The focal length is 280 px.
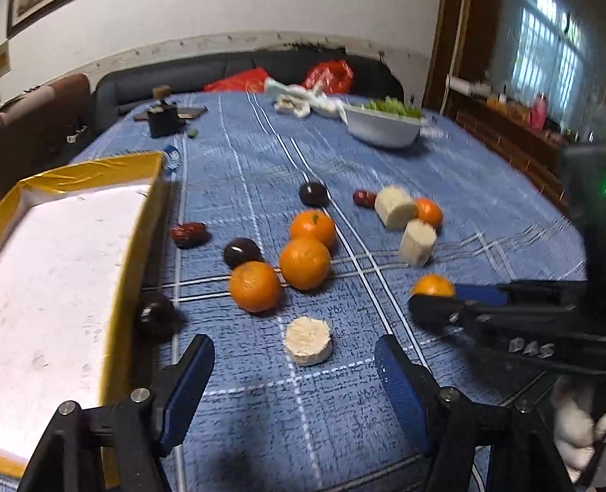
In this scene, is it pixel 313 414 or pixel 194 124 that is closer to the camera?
pixel 313 414

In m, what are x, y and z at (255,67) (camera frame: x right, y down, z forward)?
(-0.240, -0.953, 1.230)

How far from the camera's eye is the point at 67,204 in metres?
0.242

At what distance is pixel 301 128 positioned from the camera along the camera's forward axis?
0.444 meters

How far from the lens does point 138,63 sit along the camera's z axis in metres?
1.204

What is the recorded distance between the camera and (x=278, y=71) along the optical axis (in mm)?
1249

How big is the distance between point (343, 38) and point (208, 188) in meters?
1.691

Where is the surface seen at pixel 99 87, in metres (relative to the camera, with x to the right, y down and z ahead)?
(-1.143, -0.943, 1.061)

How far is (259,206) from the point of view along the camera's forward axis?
267 millimetres

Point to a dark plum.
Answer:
(157, 315)

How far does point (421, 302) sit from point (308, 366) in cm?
8.2

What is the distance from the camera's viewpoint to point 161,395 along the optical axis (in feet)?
0.219

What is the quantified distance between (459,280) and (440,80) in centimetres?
170.8

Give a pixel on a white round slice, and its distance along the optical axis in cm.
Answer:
(308,340), 15.0 cm

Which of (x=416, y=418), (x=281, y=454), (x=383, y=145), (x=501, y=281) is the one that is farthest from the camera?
(x=383, y=145)

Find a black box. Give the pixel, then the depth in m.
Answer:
(164, 118), 0.394 m

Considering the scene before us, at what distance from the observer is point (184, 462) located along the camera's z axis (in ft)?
0.321

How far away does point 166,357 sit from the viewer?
14.3 cm

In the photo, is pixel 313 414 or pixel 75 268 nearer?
pixel 313 414

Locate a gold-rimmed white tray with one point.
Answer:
(141, 237)

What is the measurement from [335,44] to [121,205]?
1724mm
